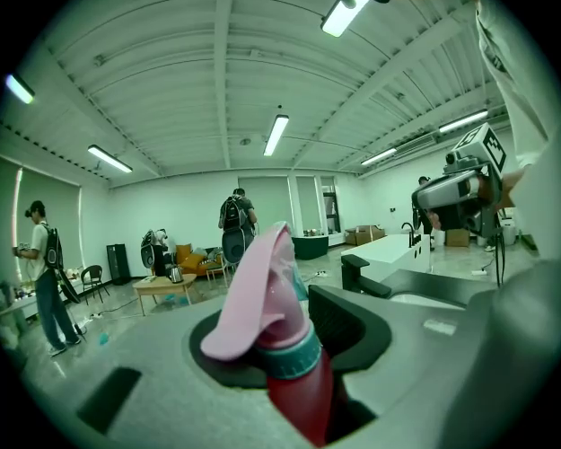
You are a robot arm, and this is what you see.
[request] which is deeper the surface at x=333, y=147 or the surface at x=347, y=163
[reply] The surface at x=347, y=163.
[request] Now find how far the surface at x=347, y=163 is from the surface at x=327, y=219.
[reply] 1.98 meters.
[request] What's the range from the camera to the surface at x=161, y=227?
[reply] 2.90 meters.
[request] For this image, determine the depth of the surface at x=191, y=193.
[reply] 3.22 meters.
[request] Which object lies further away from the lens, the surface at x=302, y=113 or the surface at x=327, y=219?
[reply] The surface at x=327, y=219.
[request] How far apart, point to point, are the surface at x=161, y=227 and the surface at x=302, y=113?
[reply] 4.15 meters.
